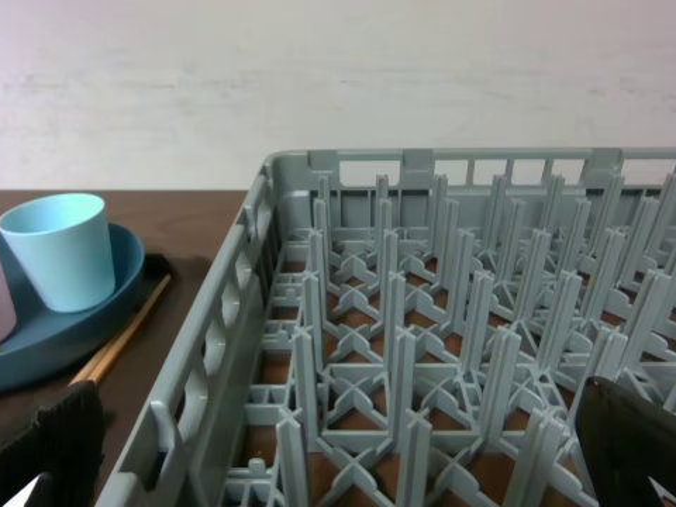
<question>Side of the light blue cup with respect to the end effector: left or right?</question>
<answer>left</answer>
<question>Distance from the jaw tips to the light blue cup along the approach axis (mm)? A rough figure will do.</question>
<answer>238 millimeters</answer>
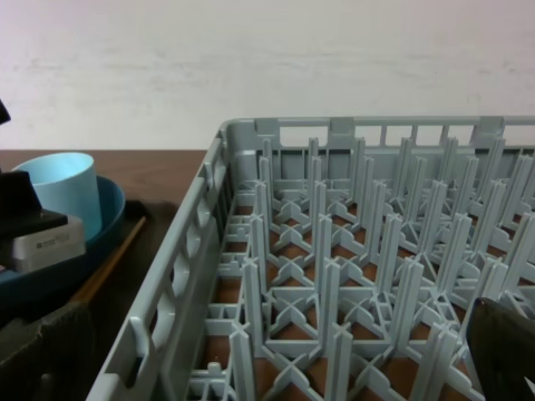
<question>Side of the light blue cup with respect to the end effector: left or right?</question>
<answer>left</answer>
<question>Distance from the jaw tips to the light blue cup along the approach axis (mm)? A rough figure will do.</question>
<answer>250 millimeters</answer>
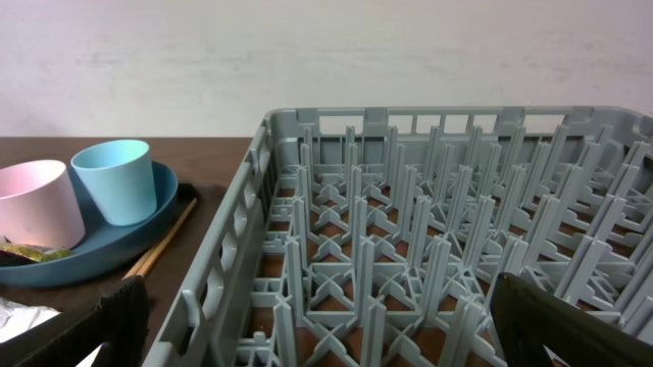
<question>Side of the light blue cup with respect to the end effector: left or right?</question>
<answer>left</answer>
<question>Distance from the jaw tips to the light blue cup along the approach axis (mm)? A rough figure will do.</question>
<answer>238 millimeters</answer>
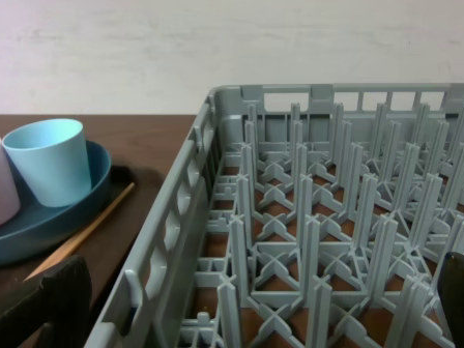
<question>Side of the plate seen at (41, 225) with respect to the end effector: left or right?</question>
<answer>left</answer>
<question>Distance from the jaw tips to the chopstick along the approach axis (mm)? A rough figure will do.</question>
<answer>206 millimeters</answer>
